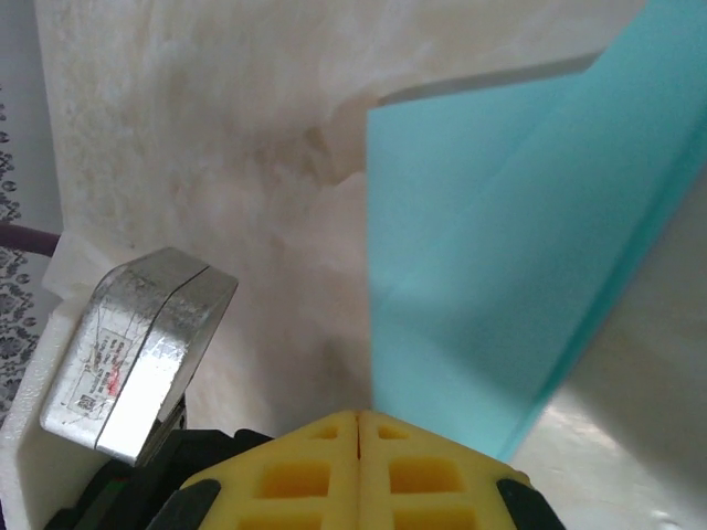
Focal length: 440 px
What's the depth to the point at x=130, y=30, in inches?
10.6 inches.
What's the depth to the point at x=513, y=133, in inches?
3.9 inches.
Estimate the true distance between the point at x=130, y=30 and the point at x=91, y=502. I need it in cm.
27.0 centimeters.
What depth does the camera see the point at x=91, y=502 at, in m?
0.117 meters.
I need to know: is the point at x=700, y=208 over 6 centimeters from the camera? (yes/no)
Yes.
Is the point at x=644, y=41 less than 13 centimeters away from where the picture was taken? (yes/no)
Yes.
